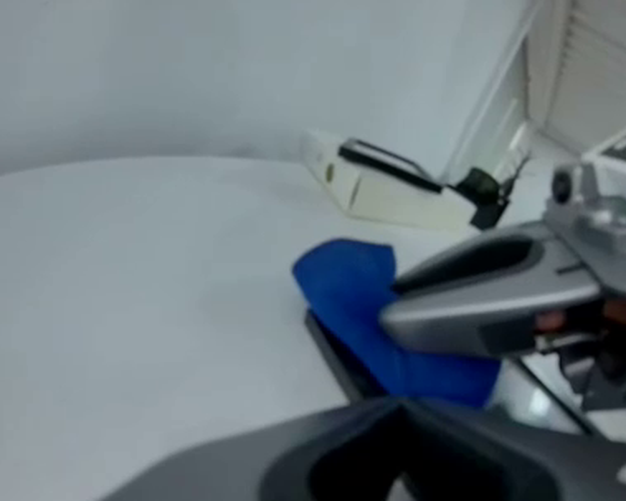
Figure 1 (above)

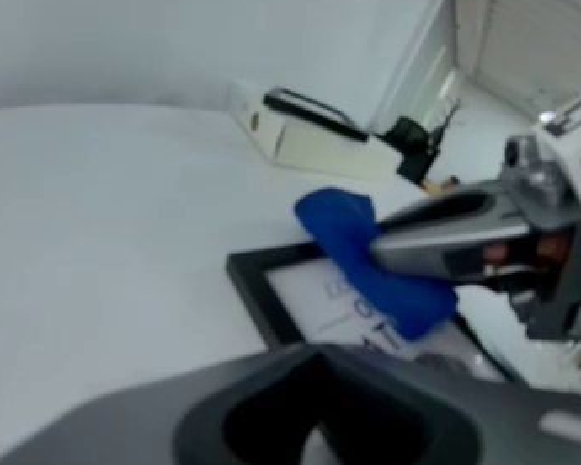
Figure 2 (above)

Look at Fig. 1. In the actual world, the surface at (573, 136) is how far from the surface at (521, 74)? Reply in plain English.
Close to 212.0 cm.
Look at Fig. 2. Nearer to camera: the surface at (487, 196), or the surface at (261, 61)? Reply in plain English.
The surface at (487, 196) is in front.
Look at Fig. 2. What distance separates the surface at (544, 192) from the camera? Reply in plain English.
The depth is 10.1 cm.
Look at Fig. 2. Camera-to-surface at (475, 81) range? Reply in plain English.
Around 322.8 cm.
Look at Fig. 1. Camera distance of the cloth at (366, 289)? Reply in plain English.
I'd estimate 13.4 cm.
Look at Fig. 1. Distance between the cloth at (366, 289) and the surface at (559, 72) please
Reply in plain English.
About 374.2 cm, straight-line.
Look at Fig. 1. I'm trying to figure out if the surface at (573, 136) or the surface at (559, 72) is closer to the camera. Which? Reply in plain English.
Should be the surface at (559, 72).
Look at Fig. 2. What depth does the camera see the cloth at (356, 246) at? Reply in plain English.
17.6 cm, roughly.
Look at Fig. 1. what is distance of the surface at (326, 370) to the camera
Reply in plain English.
12.9 cm from the camera.
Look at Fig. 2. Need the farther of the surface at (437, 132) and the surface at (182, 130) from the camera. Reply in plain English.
It would be the surface at (437, 132).
